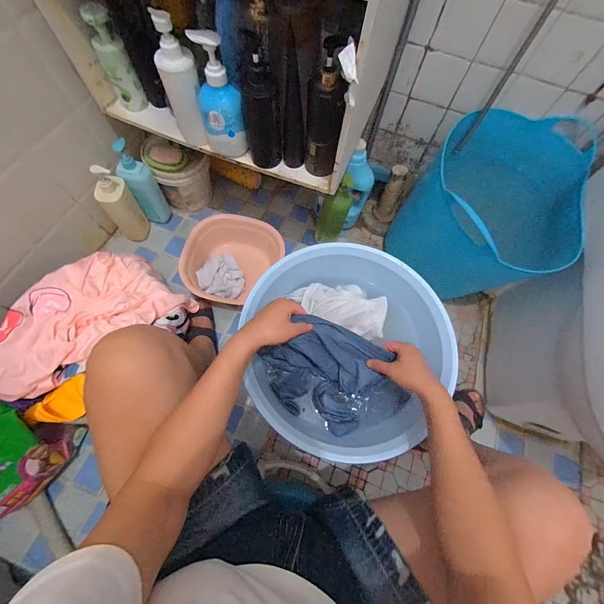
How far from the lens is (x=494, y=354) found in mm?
816

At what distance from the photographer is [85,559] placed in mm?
199

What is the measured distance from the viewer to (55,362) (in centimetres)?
54.8

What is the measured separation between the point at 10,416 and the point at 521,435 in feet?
3.830

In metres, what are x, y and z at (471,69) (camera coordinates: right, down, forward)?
(0.418, -0.574, 0.673)

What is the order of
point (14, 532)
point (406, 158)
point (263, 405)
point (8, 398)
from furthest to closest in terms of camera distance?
1. point (406, 158)
2. point (14, 532)
3. point (8, 398)
4. point (263, 405)

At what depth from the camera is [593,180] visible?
0.611m

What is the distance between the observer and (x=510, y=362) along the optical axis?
74.8 centimetres

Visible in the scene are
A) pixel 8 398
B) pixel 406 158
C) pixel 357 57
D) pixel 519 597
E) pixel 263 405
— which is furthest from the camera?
pixel 406 158

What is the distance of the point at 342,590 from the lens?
359 millimetres

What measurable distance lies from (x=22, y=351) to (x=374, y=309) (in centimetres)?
71.4

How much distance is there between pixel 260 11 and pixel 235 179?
1.796ft

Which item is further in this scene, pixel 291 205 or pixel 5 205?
pixel 291 205

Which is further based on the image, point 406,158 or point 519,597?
point 406,158

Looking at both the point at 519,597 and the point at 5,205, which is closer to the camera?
the point at 519,597

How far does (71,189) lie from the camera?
0.710 meters

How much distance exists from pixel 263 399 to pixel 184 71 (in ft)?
1.990

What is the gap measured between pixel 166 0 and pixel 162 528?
84.3cm

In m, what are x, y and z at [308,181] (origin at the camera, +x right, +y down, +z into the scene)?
(0.014, -0.259, 0.587)

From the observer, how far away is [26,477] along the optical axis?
1.780 ft

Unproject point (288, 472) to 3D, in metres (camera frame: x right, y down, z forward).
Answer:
(-0.034, 0.428, 0.685)

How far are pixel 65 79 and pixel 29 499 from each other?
3.026 feet

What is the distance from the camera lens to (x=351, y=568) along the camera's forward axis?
0.370m
